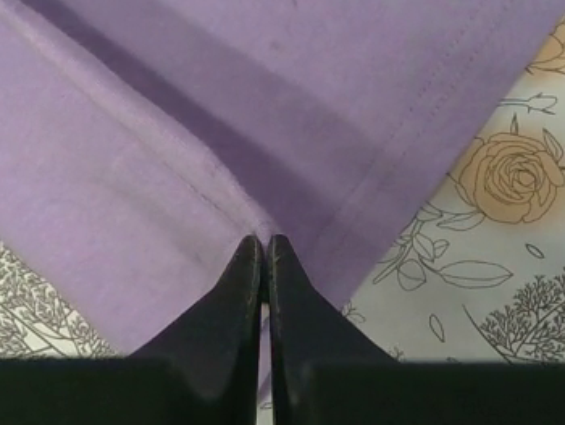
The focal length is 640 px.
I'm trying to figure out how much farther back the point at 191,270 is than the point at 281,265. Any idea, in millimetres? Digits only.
84
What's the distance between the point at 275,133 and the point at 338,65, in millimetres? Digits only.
29
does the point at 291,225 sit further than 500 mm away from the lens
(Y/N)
N.
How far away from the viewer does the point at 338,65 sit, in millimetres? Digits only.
191
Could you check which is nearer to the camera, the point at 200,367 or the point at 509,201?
point at 200,367
